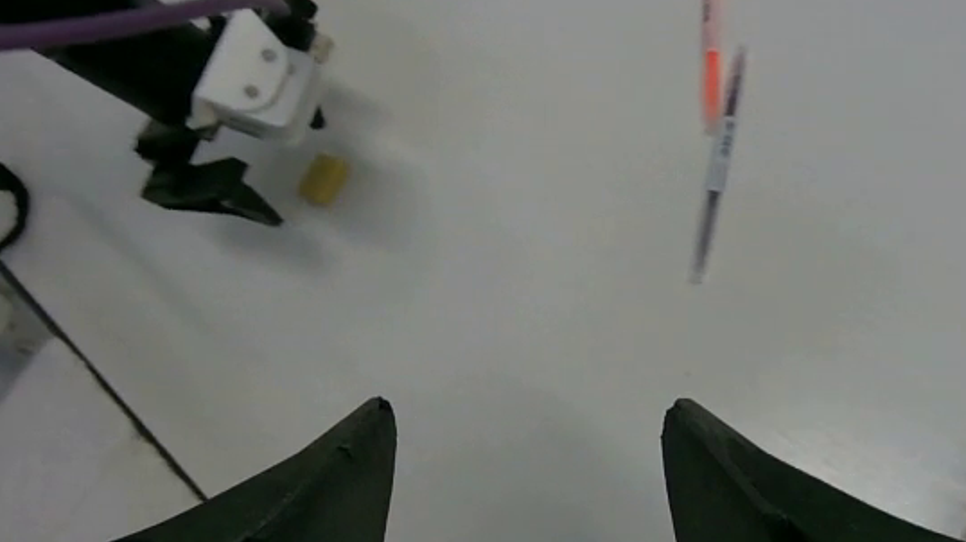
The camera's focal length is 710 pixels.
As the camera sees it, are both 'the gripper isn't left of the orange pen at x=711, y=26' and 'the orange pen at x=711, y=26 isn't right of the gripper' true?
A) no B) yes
A
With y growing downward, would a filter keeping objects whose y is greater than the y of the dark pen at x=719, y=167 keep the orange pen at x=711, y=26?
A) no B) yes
A
